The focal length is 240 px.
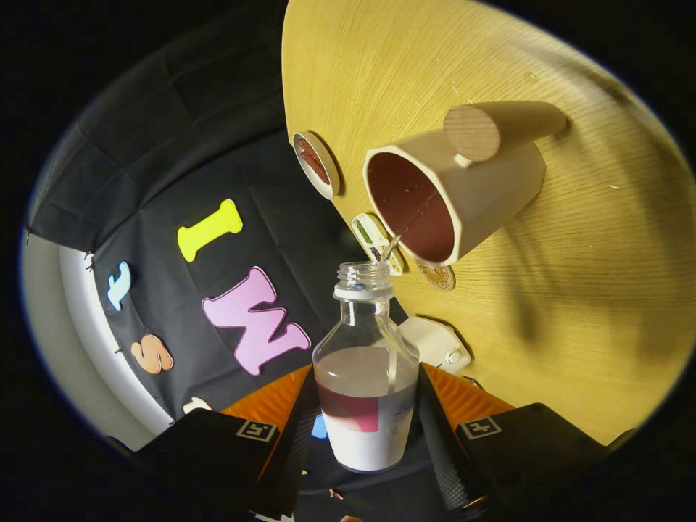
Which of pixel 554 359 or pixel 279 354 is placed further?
pixel 279 354

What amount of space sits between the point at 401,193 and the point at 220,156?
3.302 ft

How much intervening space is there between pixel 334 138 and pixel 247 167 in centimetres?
59.9

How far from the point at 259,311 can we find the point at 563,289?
786mm

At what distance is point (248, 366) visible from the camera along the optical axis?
70.5 cm

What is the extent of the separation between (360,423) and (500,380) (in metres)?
0.484

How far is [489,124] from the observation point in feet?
0.200

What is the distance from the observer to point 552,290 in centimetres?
17.0

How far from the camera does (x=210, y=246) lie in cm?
76.9

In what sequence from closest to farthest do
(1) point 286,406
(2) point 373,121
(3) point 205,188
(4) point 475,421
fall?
(4) point 475,421, (1) point 286,406, (2) point 373,121, (3) point 205,188

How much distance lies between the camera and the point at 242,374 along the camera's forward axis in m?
0.700

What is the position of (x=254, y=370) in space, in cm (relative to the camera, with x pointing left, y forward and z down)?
(33.7, 70.4, 43.2)

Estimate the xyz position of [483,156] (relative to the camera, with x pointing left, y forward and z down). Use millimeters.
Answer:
(-52, 75, -49)

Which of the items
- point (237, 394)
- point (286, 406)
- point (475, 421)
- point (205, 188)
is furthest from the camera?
point (205, 188)

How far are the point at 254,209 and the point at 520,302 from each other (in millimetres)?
834

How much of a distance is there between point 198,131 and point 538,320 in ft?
3.847

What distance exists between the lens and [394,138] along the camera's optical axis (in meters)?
0.254

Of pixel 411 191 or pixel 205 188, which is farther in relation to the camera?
pixel 205 188

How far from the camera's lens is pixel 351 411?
0.328 ft

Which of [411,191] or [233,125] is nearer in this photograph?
[411,191]

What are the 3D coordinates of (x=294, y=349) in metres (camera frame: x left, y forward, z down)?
(0.182, 0.723, 0.330)

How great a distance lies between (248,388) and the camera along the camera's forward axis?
0.692 m

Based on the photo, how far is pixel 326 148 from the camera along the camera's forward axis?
45.7 centimetres
